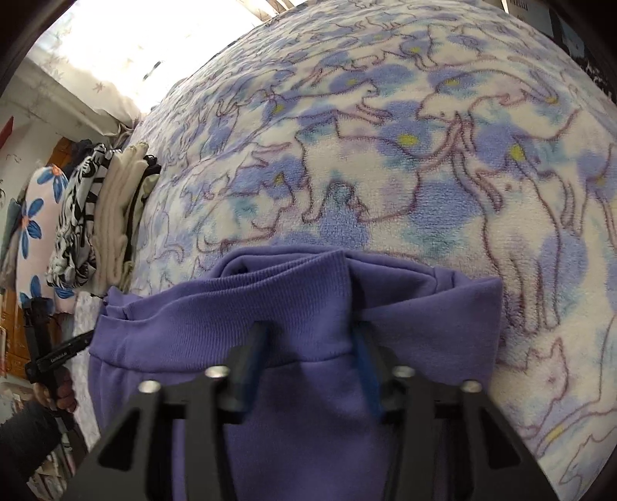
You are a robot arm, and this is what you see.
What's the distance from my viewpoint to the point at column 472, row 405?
5.3 cm
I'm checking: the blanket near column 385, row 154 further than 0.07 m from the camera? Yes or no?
Yes
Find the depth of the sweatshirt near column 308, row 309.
10.9 cm
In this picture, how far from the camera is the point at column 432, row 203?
12.5 cm
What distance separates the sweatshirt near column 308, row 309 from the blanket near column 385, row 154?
11.8 cm
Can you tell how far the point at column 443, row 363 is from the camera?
8.5 cm
